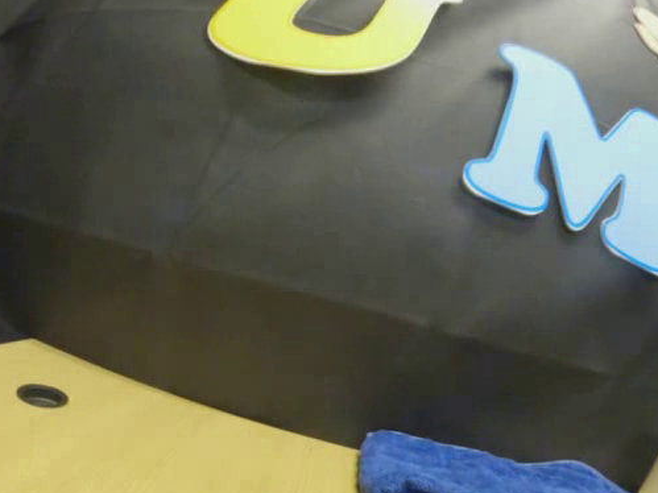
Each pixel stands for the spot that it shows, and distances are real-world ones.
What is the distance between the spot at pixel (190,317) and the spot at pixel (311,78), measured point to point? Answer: 38cm
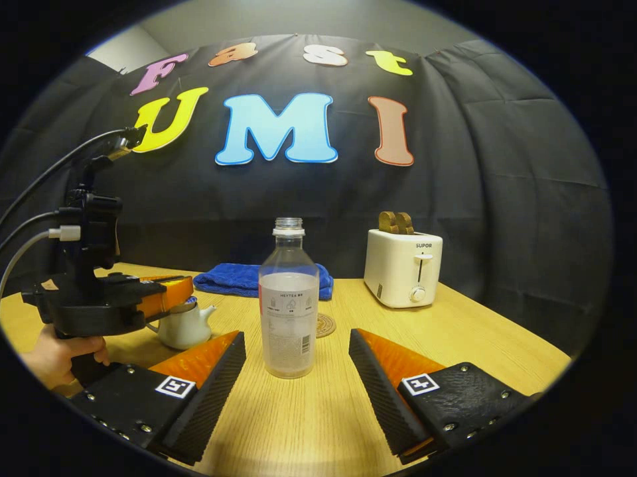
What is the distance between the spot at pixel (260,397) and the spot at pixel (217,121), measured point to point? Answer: 79cm
